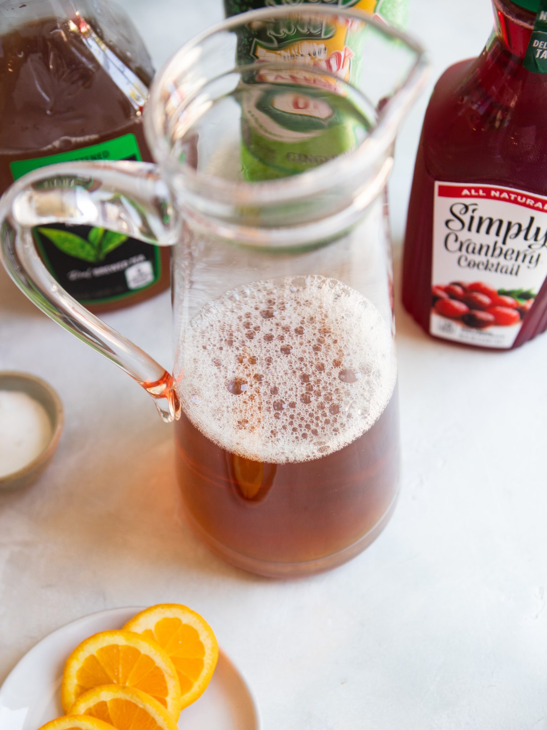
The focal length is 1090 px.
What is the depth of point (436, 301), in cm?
74.6
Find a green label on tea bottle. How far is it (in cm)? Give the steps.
Location: (90, 245)
Edge pixels: (71, 150), (110, 301)
Size in the image = sqrt((110 - 71)^2 + (301 - 150)^2) = 156 px
Real size ≈ 10.6 cm
Distance from the camera = focal length * real size / size in the image = 1090 * 10.6 / 156 = 74.1 cm
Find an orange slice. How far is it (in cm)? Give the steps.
Location: (120, 668)
Edge pixels: (65, 664), (177, 676)
Size in the image = sqrt((177 - 65)^2 + (676 - 664)^2) = 113 px
Real size ≈ 6.3 cm
Distance from the camera = focal length * real size / size in the image = 1090 * 6.3 / 113 = 60.8 cm
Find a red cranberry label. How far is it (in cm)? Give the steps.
Location: (486, 261)
Edge pixels: (476, 344), (495, 185)
Size in the image = sqrt((495 - 476)^2 + (344 - 185)^2) = 160 px
Real size ≈ 10.3 cm
Distance from the camera = focal length * real size / size in the image = 1090 * 10.3 / 160 = 70.2 cm
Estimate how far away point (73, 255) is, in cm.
73.1
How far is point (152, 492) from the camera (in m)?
0.715
